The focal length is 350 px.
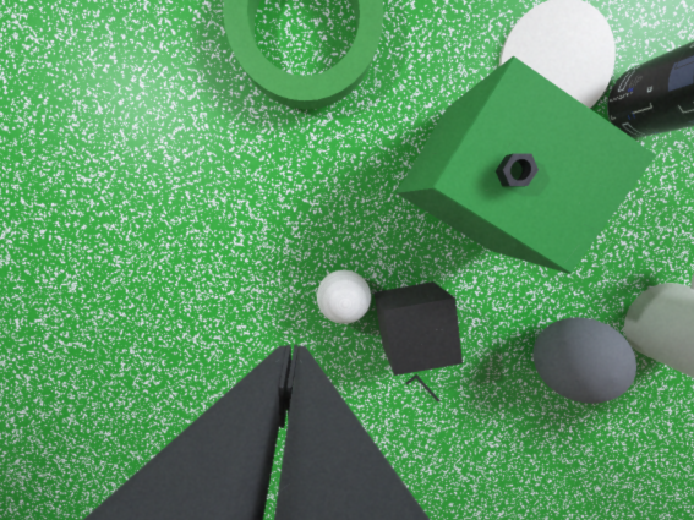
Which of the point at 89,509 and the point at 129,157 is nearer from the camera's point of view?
the point at 129,157

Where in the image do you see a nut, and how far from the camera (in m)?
[525, 170], 0.188 m

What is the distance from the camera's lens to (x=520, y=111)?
0.612ft

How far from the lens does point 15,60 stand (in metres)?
0.25

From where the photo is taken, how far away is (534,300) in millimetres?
309

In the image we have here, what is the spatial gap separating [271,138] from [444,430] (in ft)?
0.99

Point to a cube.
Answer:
(419, 328)

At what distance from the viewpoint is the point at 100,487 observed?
1.027 ft

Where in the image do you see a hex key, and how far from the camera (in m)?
[424,386], 0.313 m

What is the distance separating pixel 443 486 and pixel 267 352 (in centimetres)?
21.9

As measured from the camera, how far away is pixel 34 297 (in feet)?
0.92

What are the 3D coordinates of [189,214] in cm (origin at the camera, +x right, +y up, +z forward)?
(-12.9, 3.7, 27.8)

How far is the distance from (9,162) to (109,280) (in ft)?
0.38

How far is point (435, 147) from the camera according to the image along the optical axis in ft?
0.78

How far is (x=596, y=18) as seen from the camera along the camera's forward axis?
27.1 cm

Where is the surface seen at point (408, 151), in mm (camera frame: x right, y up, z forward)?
(48, 86, 282)

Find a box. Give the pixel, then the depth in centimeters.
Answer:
(561, 153), 19.1 centimeters

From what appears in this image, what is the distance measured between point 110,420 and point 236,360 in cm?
13.2

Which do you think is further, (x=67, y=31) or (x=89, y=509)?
(x=89, y=509)

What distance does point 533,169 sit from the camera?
18.3 centimetres

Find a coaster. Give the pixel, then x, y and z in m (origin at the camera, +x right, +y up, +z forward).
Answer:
[566, 47], at (0.163, 0.159, 0.273)

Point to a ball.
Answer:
(343,296)
